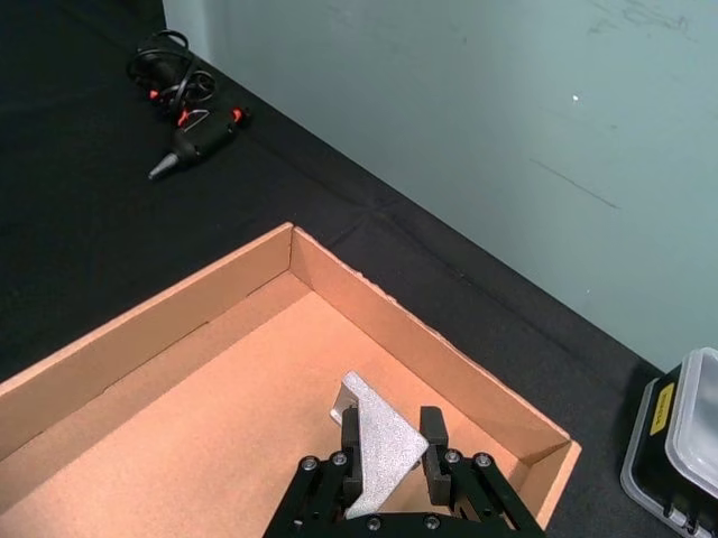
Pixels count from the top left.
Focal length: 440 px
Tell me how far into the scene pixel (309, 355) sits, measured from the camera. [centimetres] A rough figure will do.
It's 26 cm away.
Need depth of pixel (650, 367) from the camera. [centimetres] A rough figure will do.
About 30 cm.
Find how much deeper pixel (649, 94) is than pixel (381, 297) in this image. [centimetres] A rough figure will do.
Approximately 20 cm.
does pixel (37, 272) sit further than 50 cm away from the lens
No.
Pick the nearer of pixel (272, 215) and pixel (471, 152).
Pixel (272, 215) is closest.
